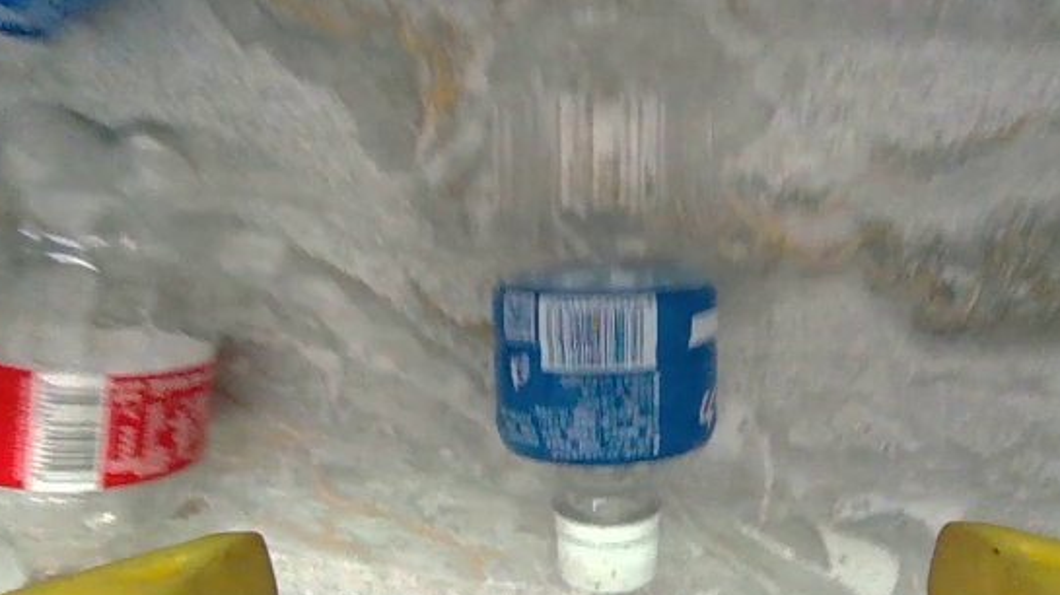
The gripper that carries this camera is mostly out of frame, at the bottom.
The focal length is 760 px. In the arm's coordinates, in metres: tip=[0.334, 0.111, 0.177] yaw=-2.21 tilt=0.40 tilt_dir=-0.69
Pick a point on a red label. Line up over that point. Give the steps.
Red label: pixel (51, 432)
Spot straight below the gripper: (593, 405)
Offset right in the image ≈ -0.138 m
Offset up in the image ≈ -0.004 m
Image right, in the arm's axes = (cos(yaw), sin(yaw)) = (cos(-2.21), sin(-2.21)) = (-0.597, -0.803)
Image up, in the arm's axes = (-sin(yaw), cos(yaw)) = (0.803, -0.597)
Move = offset right × image right + offset up × image up = -0.138 × (-0.597, -0.803) + (-0.004) × (0.803, -0.597) = (0.079, 0.113) m
New position = tip + move = (0.334, 0.111) + (0.079, 0.113) = (0.413, 0.224) m
Length of the move = √(0.079² + 0.113²) = 0.138 m
Lined up to begin with (within 0.02 m)? 0.138 ≥ 0.02, so no
